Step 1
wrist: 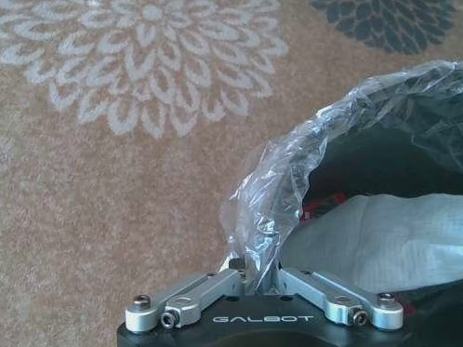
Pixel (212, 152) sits 52.1 cm from the camera.
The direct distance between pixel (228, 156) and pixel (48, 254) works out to 26.1 cm.
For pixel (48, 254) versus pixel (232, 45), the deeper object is pixel (232, 45).
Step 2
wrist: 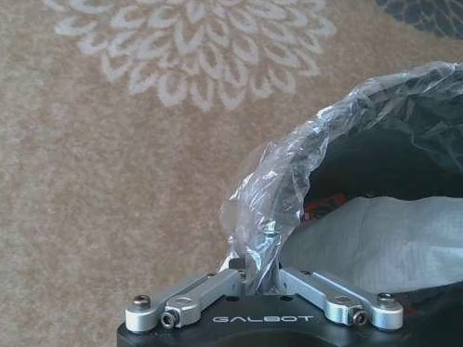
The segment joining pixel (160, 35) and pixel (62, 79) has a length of 15.3 cm.
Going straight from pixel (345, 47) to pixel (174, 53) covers 28.3 cm.
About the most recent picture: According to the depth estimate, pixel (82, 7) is 52.8 cm from the camera.
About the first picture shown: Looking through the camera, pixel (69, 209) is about 44.5 cm away.
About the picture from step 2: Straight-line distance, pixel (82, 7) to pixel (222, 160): 30.3 cm.
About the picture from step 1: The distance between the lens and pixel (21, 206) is 43.2 cm.
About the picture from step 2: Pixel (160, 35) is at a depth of 53.9 cm.
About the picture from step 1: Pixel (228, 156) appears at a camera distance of 52.6 cm.
